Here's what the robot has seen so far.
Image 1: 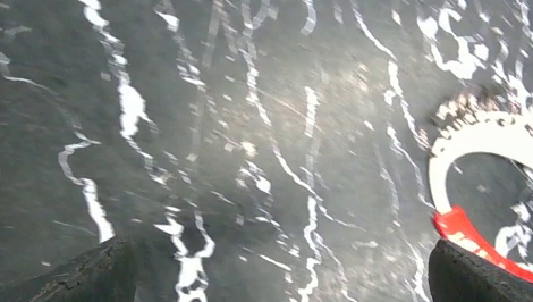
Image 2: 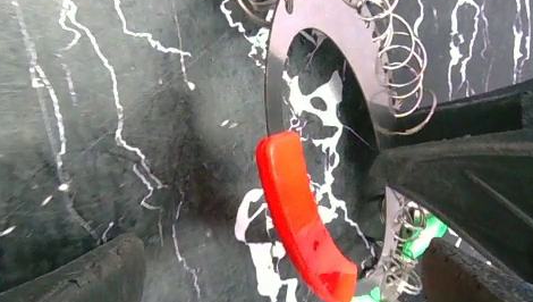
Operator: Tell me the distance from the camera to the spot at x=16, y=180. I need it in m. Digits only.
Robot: 0.128
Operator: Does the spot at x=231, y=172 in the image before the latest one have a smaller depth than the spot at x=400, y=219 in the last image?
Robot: Nope.
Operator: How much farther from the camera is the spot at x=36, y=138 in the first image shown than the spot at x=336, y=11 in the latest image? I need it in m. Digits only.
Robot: 0.115
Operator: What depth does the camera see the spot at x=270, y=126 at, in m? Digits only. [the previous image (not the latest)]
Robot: 0.278
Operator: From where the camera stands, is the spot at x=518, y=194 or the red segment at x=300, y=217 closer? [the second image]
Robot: red segment at x=300, y=217
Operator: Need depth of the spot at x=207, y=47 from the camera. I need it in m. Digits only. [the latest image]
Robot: 0.155
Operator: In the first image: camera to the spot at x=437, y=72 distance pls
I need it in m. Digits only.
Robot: 0.281
